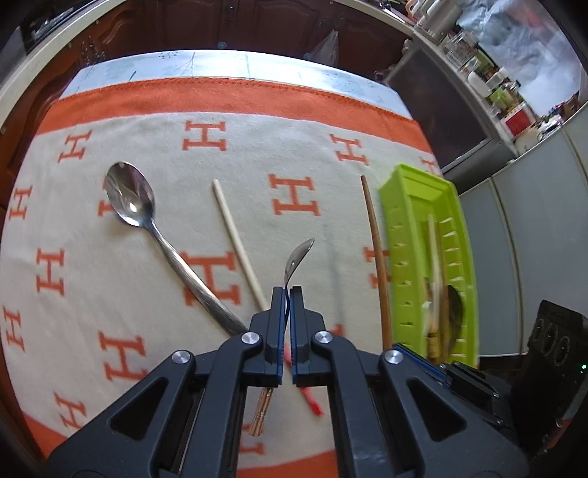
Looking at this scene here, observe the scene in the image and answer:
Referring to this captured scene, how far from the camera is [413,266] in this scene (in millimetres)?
190

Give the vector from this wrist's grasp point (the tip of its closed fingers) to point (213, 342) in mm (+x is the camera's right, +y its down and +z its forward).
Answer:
(-59, 53, 27)

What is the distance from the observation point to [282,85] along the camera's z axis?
0.906 feet

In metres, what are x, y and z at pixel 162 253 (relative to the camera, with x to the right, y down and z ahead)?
(-0.105, 0.019, 0.168)

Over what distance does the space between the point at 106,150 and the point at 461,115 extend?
913 mm

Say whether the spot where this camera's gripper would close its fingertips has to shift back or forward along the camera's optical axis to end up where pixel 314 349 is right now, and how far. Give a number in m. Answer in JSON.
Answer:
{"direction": "back", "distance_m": 0.054}

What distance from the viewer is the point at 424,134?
0.696 m

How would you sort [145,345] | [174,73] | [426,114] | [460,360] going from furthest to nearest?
1. [426,114]
2. [174,73]
3. [460,360]
4. [145,345]

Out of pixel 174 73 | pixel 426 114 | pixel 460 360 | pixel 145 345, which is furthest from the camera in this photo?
pixel 426 114

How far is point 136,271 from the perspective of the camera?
0.156m

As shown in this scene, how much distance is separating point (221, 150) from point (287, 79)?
184mm

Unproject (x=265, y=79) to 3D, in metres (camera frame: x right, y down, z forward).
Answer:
(-0.033, -0.225, 0.281)

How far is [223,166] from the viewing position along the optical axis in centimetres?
21.0

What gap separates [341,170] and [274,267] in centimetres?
13.8

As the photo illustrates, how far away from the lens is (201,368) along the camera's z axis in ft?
0.208

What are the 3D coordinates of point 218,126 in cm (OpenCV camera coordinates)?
(-7.8, -11.6, 22.4)

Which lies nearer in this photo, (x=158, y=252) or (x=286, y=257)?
(x=158, y=252)

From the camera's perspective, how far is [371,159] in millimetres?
275

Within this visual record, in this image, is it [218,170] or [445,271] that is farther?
[445,271]

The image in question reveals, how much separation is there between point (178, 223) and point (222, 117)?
0.135 meters

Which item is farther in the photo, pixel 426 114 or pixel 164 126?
pixel 426 114

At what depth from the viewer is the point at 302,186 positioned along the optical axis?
0.228 metres

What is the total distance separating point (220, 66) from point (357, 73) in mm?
873

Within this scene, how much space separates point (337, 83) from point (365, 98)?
5.8 centimetres

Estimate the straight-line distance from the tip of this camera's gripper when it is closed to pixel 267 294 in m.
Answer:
0.058

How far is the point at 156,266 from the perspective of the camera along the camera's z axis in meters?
0.163

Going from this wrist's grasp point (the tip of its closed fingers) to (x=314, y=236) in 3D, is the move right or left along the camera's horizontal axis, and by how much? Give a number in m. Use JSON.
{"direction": "right", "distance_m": 0.024}
